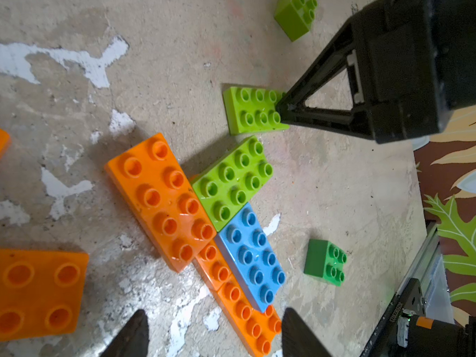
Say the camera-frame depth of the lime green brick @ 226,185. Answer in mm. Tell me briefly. 151 millimeters.
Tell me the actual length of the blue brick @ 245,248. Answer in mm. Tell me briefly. It's 60 millimeters long.
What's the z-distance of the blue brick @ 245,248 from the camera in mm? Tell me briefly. Somewhere near 153 millimeters.
